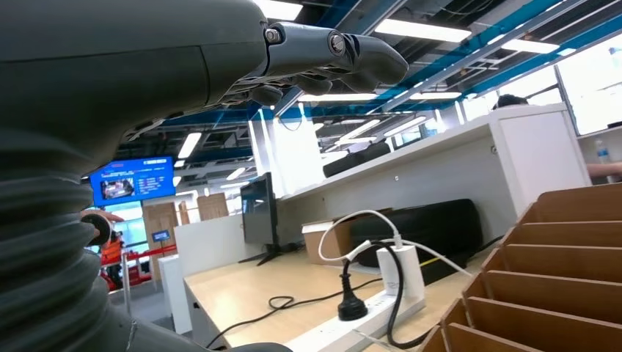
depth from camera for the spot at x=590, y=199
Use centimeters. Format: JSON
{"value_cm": 21.6}
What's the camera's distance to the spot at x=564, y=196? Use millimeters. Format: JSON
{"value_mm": 230}
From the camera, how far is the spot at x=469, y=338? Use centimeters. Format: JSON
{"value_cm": 17.7}
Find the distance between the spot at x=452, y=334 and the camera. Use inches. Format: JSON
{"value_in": 7.4}
